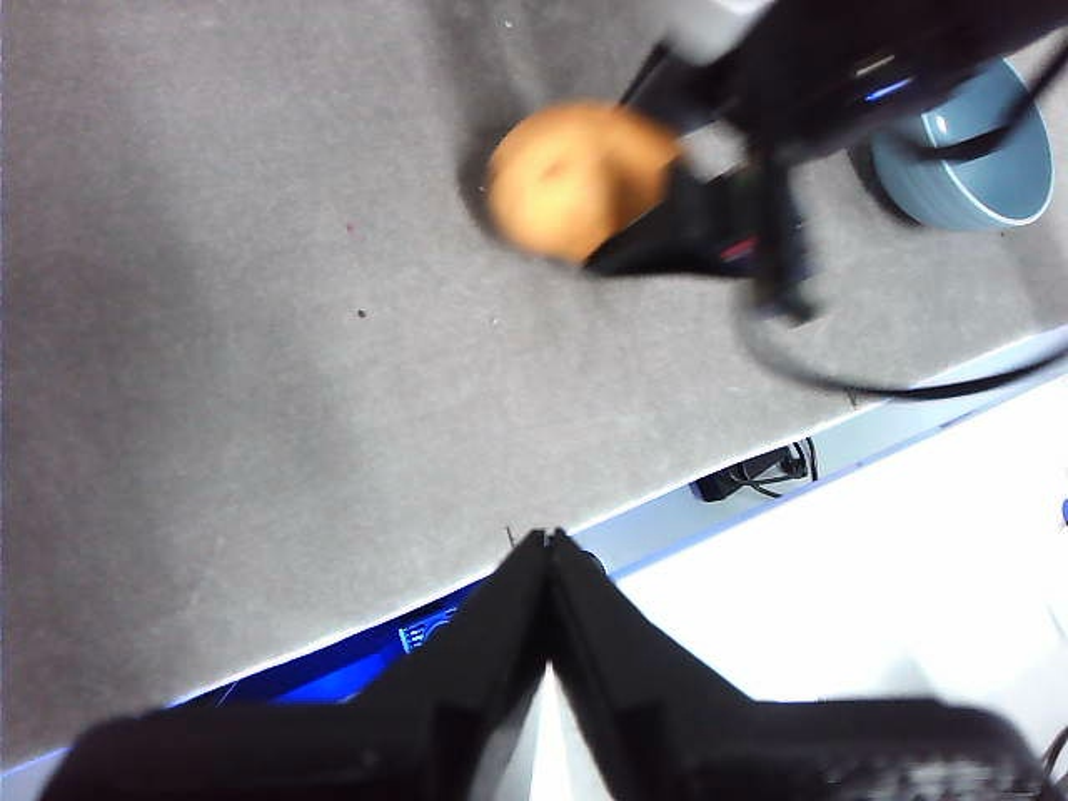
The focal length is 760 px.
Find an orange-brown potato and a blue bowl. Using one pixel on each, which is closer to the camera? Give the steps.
Orange-brown potato: pixel (579, 167), depth: about 29.5 cm
Blue bowl: pixel (998, 191), depth: about 46.7 cm
Compare the depths: 29.5 < 46.7
Closer: orange-brown potato
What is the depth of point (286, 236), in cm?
29.4
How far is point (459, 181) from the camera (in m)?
0.33
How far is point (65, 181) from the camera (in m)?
0.26
